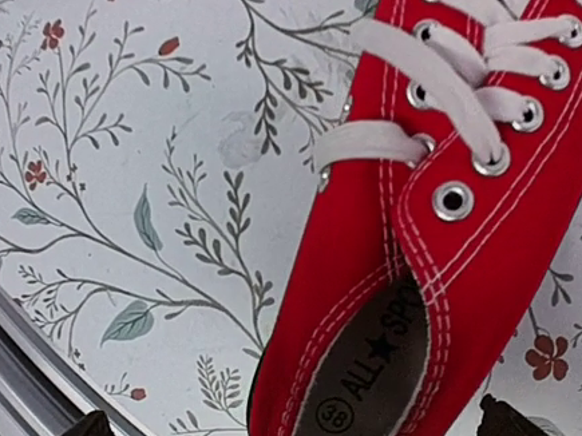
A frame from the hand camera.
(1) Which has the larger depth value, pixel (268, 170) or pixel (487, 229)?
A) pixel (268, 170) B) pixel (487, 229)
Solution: A
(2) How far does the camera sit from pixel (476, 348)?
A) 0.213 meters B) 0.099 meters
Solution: B
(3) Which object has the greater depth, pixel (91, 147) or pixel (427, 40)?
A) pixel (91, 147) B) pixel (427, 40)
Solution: A
